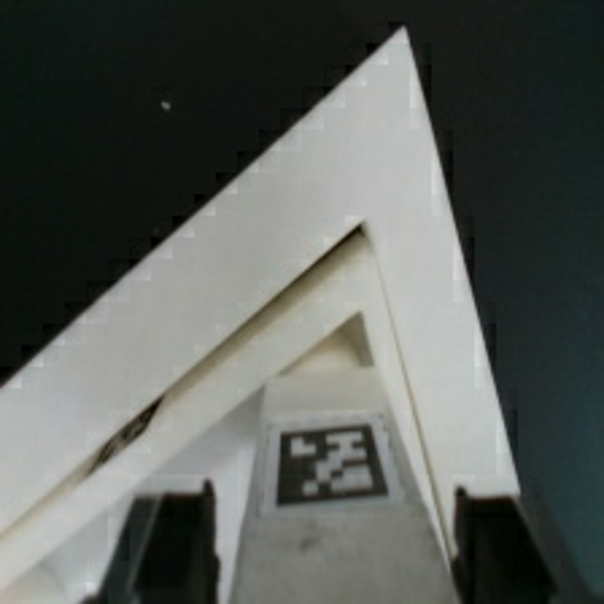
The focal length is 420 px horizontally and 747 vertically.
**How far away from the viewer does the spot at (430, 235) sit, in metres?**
0.108 metres

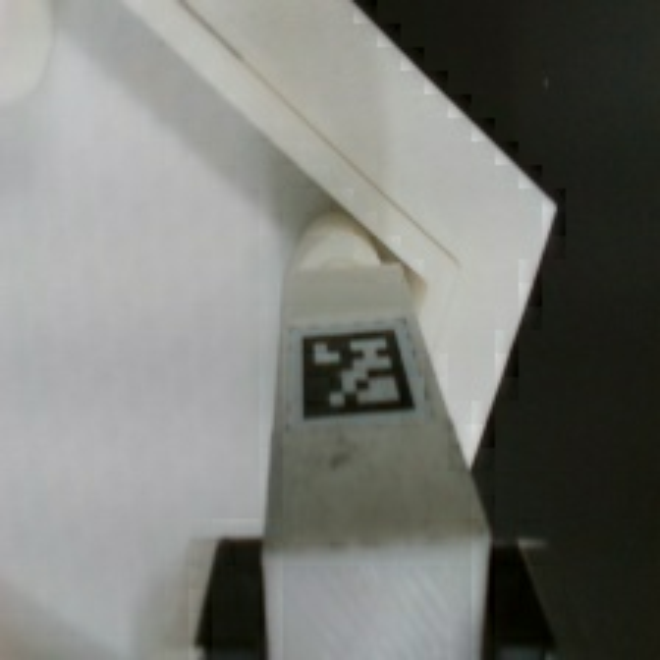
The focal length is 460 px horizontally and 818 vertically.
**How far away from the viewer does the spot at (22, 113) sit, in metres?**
0.145 metres

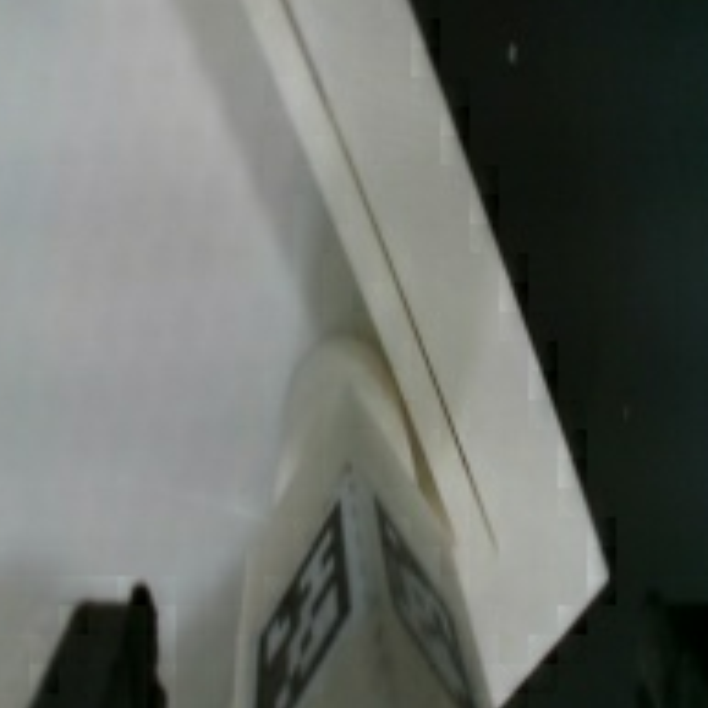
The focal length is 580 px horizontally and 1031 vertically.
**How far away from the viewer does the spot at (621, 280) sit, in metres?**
0.159 metres

